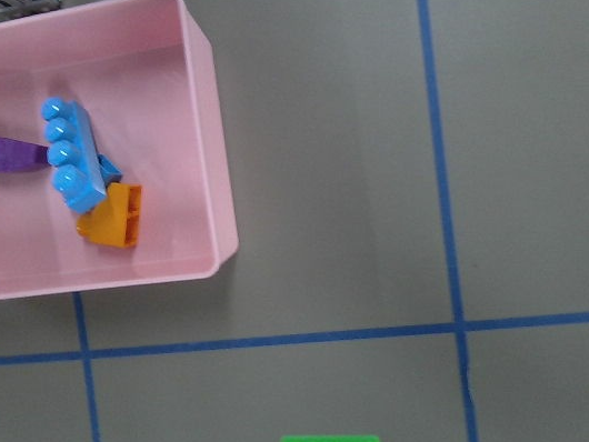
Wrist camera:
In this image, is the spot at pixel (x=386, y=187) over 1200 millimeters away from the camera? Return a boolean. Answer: false
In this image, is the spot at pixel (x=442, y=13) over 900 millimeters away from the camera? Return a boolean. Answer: false
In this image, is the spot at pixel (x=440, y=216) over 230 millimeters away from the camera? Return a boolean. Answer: true
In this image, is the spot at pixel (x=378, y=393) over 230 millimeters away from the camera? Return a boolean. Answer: true
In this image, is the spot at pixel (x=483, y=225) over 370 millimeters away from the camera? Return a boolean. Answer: true
